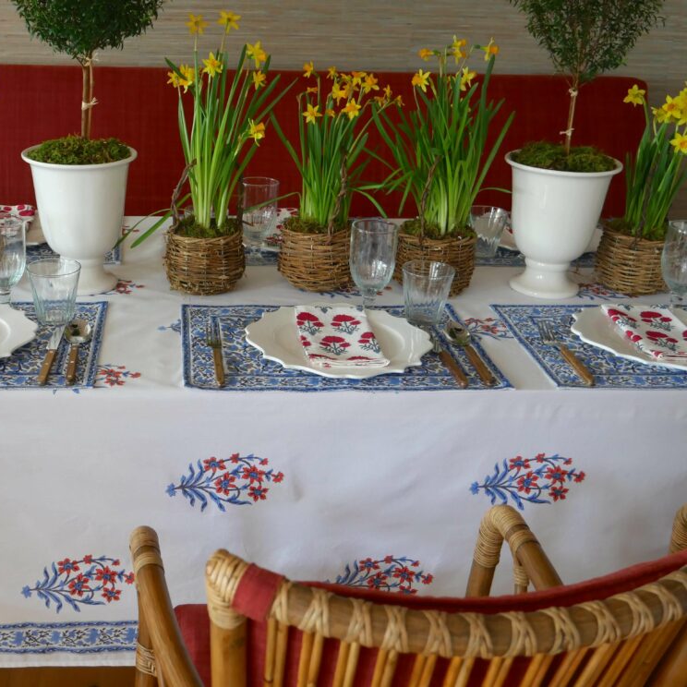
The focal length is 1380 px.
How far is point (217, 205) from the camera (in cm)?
215.8
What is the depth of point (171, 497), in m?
1.897
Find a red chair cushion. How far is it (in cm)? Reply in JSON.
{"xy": [129, 113], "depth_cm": 307.4}
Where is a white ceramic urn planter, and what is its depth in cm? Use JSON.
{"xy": [83, 213], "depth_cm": 210.3}
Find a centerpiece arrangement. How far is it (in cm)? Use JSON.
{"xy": [443, 157], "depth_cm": 216.9}
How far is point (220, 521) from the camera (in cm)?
191.2
